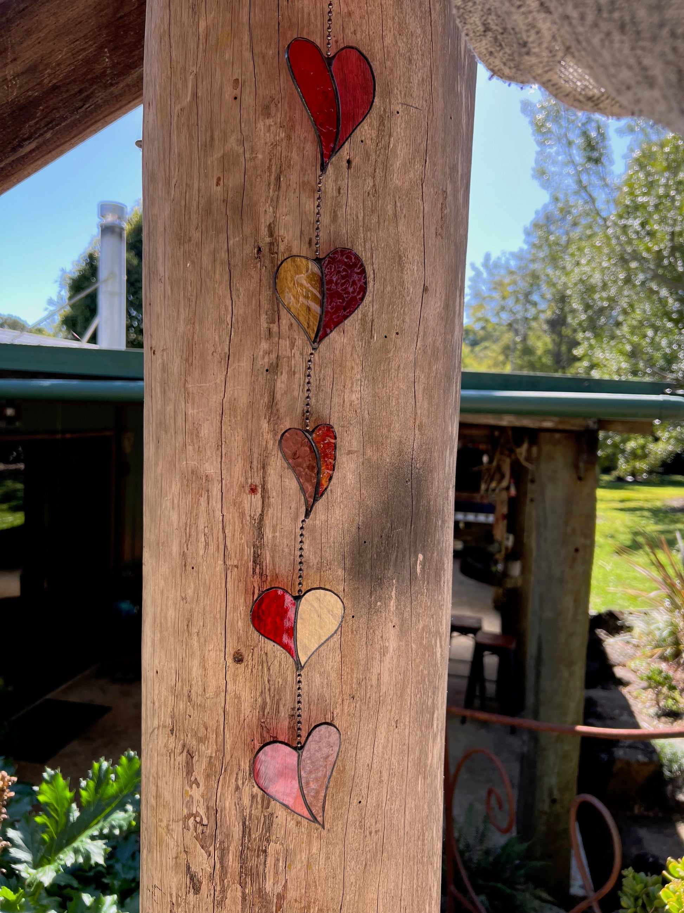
Determine whether the amber glass heart at (321, 290) is wider than 40 millimetres.
yes

Whats the length of the metal bead chain link at (318, 215)
Use a full sentence.
The span of the metal bead chain link at (318, 215) along its longest direction is 58 millimetres.

In the real world, how wide is the metal bead chain link at (318, 215)? Use a full sentence.
The breadth of the metal bead chain link at (318, 215) is about 3 millimetres.

